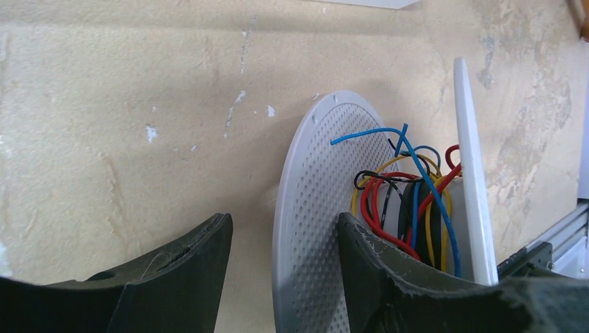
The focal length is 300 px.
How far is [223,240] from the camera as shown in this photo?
0.130 meters

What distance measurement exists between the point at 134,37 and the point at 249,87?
0.064 m

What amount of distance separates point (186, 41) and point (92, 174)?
8.2cm

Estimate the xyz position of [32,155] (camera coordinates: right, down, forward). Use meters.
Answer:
(-0.117, -0.006, 0.130)

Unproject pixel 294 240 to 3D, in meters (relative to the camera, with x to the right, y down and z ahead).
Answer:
(-0.002, 0.031, 0.131)

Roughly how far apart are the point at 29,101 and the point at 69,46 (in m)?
0.029

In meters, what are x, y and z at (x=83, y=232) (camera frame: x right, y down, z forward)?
(-0.104, 0.031, 0.143)

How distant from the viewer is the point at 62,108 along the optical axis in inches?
5.25

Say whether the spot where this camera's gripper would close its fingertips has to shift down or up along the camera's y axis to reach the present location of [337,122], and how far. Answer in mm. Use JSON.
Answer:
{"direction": "up", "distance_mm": 53}

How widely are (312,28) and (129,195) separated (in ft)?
0.499

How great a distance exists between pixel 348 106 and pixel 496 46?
10.24 inches

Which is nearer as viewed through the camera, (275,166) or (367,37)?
(275,166)

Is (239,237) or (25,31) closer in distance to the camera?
(25,31)

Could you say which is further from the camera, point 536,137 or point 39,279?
point 536,137

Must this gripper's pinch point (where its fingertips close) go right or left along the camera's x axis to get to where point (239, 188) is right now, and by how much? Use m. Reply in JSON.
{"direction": "left", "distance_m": 0.029}

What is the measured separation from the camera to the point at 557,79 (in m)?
0.440

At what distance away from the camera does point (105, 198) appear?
0.480 feet

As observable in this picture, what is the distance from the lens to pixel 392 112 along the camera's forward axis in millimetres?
252

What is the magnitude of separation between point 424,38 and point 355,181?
16.8 centimetres

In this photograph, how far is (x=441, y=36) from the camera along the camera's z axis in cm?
27.8

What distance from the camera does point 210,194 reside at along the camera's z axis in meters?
0.175

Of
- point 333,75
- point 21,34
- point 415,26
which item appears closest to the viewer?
point 21,34

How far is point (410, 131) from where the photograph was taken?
10.53 inches

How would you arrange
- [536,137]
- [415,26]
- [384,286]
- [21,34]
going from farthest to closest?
[536,137], [415,26], [21,34], [384,286]

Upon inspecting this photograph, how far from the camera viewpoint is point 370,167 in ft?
0.664

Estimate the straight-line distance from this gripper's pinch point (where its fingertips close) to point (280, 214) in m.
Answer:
0.023

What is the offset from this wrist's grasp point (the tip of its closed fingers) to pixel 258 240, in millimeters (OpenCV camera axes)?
(-19, 22, 48)
